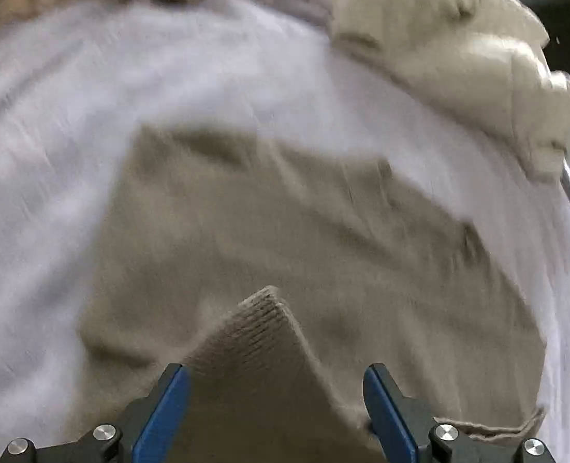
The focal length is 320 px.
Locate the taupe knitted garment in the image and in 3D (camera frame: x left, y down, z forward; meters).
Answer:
(274, 242), at (0.007, 0.007, 0.211)

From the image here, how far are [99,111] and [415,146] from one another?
0.289m

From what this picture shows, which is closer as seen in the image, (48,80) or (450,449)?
(450,449)

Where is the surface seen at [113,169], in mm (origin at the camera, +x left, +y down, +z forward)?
(117, -47, 196)

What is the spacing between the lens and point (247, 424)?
0.476 feet

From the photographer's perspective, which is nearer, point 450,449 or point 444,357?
point 450,449

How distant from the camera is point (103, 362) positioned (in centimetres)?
15.0

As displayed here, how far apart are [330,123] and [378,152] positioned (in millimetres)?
51

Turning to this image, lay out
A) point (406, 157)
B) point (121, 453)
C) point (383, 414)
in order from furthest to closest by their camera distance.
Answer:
1. point (406, 157)
2. point (383, 414)
3. point (121, 453)

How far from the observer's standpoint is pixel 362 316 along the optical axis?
0.211 m

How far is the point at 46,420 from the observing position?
0.124 meters

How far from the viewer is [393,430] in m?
0.073

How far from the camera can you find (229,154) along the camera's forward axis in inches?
8.95

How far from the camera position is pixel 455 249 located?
27.2cm

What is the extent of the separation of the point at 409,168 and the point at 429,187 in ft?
0.091

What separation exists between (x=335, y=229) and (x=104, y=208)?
161mm

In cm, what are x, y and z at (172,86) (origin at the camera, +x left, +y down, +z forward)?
(9.0, -12.3, 23.4)

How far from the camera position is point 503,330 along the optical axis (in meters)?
0.265

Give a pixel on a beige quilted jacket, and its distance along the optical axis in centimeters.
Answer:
[454, 61], 30.9 centimeters
